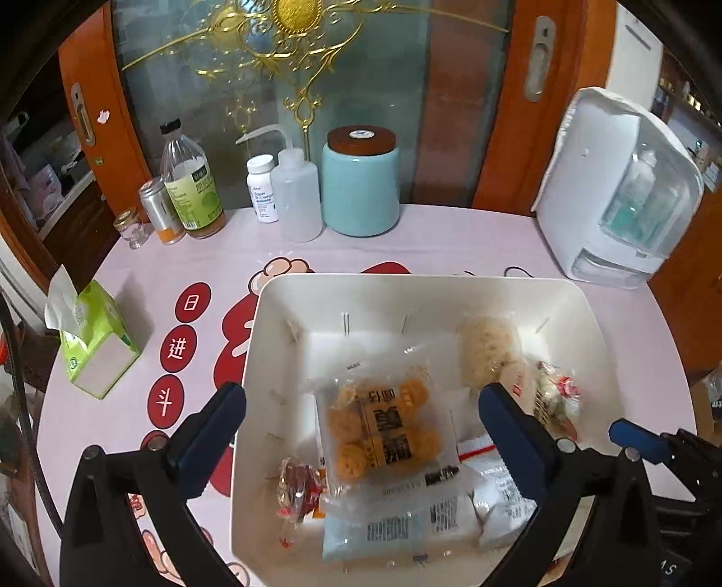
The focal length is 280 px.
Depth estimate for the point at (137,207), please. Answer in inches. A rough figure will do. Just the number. 15
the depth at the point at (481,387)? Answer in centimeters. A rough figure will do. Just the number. 23
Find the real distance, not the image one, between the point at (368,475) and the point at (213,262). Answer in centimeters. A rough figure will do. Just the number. 35
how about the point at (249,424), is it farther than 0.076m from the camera yes
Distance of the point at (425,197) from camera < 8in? no
